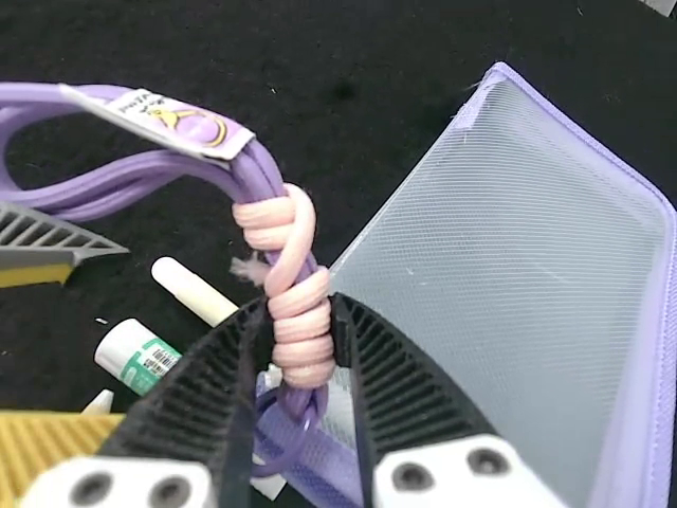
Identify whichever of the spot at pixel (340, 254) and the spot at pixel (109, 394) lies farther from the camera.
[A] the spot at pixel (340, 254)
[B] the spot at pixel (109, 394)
[A]
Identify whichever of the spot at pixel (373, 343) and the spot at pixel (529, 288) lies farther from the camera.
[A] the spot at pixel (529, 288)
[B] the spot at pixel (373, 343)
[A]
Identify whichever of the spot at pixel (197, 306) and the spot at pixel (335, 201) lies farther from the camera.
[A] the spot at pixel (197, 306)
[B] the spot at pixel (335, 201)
[B]
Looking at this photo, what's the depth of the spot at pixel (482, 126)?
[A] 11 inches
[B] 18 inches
[A]
